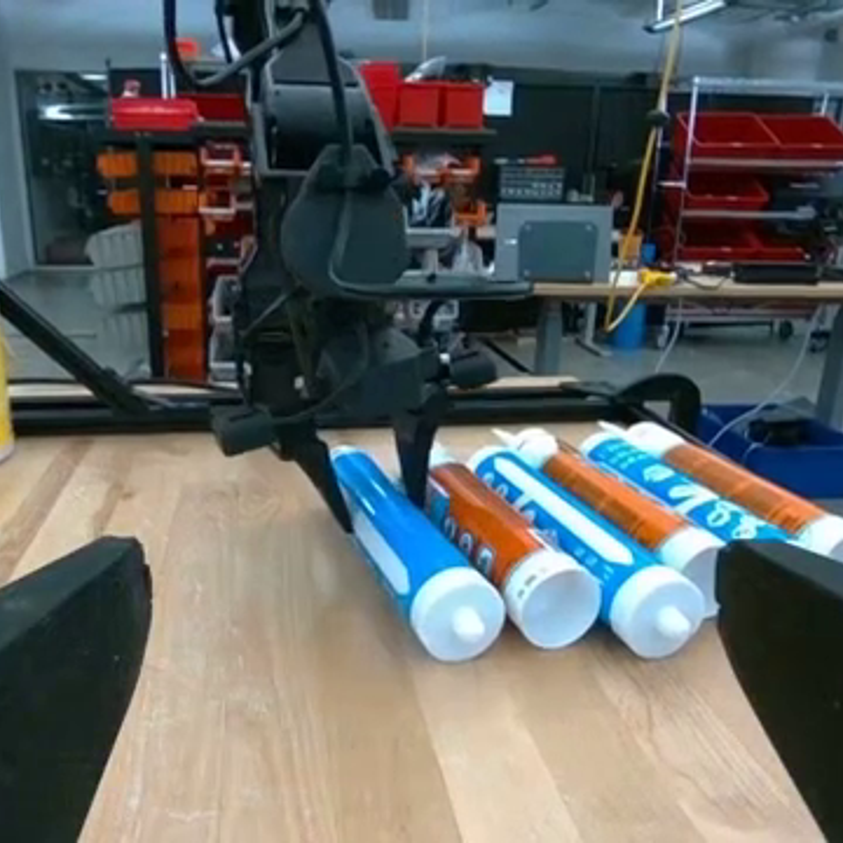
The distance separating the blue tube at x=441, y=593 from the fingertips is 29.1 centimetres.
